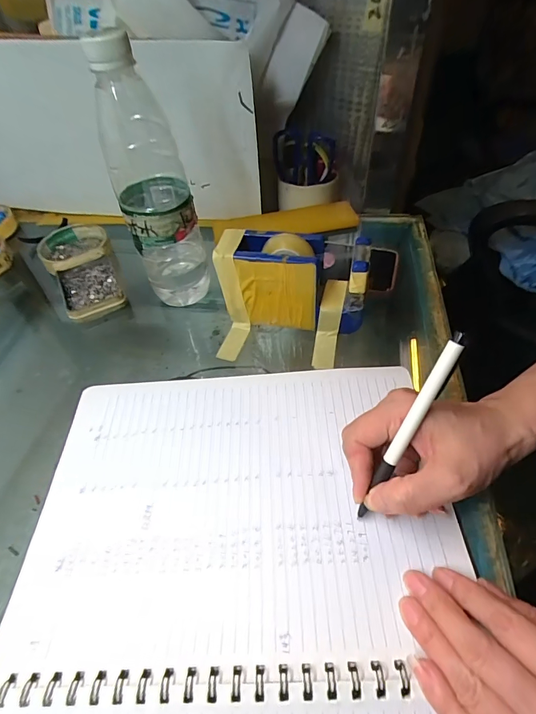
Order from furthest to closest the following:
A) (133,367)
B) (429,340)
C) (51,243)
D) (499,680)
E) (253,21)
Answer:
(133,367), (51,243), (253,21), (429,340), (499,680)

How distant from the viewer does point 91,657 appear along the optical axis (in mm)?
217

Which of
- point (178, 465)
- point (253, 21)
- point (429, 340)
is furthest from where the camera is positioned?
point (253, 21)

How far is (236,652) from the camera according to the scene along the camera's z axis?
21.5 centimetres

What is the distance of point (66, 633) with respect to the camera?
0.740 ft

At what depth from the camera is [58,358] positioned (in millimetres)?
632

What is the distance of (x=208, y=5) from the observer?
0.417 metres

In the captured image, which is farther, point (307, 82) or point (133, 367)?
point (133, 367)

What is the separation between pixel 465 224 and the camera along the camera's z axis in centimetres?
95.0

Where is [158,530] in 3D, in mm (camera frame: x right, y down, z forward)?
(-75, 119, 262)

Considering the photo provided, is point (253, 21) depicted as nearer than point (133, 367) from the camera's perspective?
Yes

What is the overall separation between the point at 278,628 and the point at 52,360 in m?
0.562

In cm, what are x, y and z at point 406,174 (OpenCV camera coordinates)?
(22.0, -29.0, 60.7)

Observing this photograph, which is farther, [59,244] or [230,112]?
[59,244]

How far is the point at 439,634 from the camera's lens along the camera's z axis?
20.1 centimetres

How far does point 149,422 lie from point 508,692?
0.271 m

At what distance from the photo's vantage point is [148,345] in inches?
24.36

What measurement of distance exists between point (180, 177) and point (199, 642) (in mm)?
359

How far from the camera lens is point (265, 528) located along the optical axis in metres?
0.256

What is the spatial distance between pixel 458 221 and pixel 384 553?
37.48 inches

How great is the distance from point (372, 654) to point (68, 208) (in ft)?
2.137

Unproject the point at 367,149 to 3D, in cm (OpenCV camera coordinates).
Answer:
(13.8, -28.8, 52.9)

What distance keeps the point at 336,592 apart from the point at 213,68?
0.466 meters
